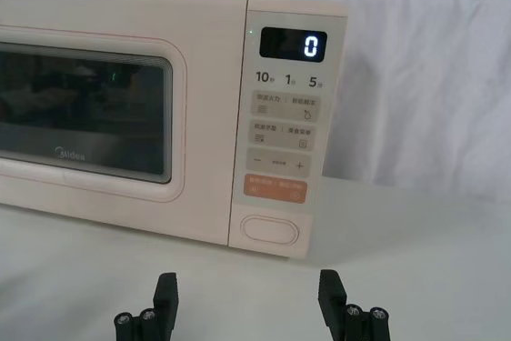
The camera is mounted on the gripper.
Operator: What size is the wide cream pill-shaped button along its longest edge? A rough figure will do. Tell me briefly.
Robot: Looks like 0.06 meters.
